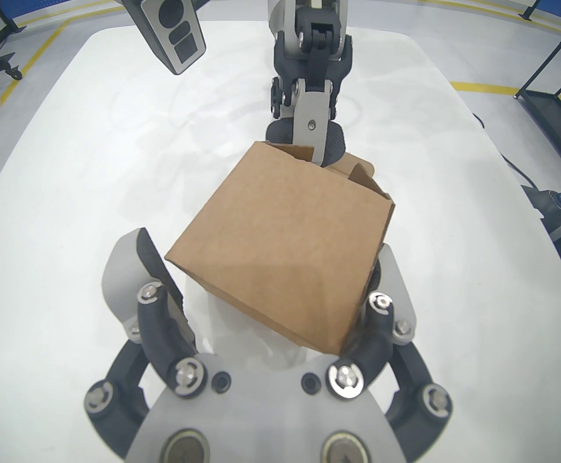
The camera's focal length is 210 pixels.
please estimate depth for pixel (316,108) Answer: Roughly 12.8 cm.
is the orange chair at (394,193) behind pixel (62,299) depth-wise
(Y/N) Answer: Not in the image.
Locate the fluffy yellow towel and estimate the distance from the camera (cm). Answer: No fluffy yellow towel in view.
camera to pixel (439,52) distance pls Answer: Roughly 143.5 cm.
